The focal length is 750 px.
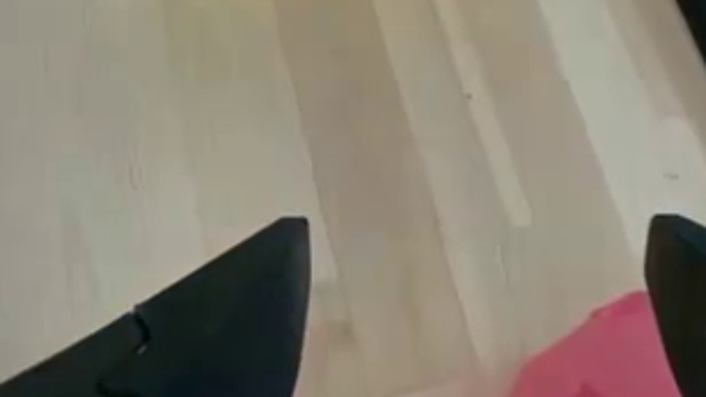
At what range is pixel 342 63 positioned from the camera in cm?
32.8

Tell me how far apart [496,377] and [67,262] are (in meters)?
0.164

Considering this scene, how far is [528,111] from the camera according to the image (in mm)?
350

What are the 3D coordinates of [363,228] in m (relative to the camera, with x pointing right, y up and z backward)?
(0.005, -0.011, -0.304)

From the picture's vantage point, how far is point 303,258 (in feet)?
0.329

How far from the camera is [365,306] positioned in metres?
0.293

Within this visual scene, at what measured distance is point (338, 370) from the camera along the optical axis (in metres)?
0.281

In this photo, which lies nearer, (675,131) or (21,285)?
(21,285)

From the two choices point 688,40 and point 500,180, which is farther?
point 688,40

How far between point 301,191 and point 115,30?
9.8 centimetres

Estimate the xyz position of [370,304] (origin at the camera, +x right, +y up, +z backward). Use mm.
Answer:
(7, -40, -293)

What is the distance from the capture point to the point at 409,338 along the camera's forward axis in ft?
0.963

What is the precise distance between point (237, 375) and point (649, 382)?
0.251 metres

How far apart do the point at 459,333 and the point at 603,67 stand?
16.7cm

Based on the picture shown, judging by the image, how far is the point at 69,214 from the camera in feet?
0.894

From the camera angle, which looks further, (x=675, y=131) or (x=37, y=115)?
(x=675, y=131)

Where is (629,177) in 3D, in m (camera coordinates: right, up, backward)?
(0.135, 0.010, -0.355)

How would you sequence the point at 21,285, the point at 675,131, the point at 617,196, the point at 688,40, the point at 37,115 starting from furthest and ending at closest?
the point at 688,40, the point at 675,131, the point at 617,196, the point at 37,115, the point at 21,285

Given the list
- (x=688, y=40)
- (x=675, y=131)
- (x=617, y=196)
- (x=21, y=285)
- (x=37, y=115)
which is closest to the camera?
(x=21, y=285)

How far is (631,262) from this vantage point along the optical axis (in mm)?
337

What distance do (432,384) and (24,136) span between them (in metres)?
0.175

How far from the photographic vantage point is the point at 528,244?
12.77 inches

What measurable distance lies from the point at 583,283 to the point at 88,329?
20.0 cm
